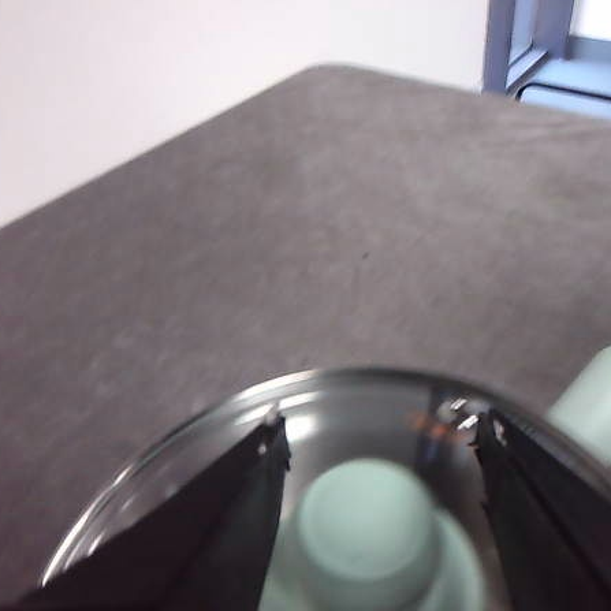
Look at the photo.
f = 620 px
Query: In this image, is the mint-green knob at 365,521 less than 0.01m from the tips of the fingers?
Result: no
